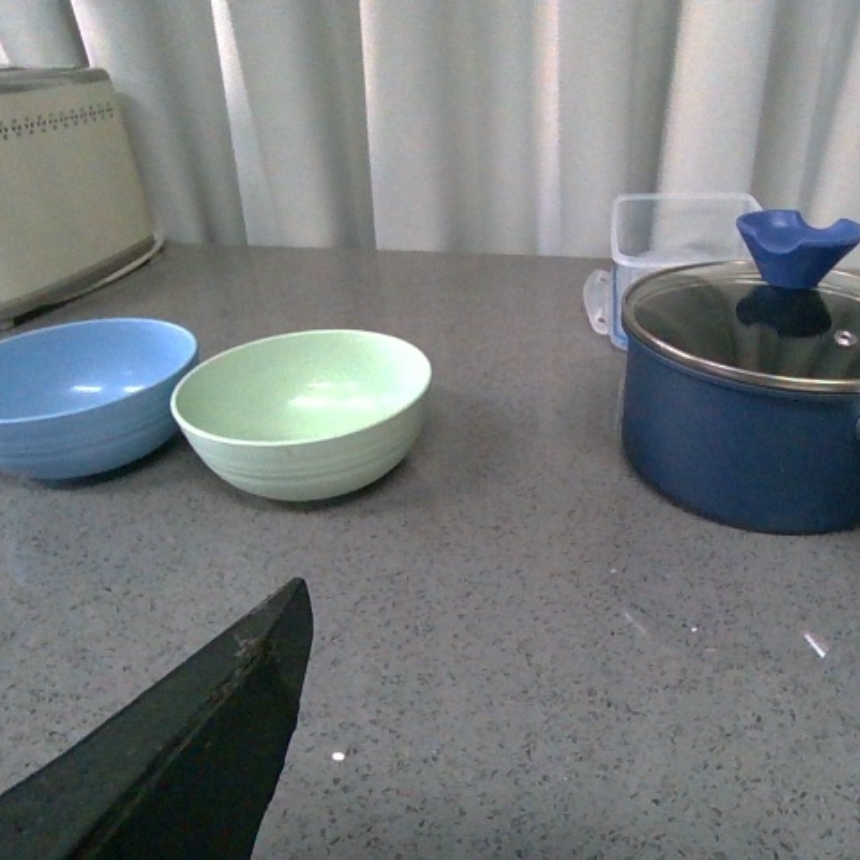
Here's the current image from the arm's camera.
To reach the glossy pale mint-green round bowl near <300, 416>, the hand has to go left.
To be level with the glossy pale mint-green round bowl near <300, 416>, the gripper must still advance 307 mm.
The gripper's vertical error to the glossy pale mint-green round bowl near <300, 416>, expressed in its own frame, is 137 mm down.
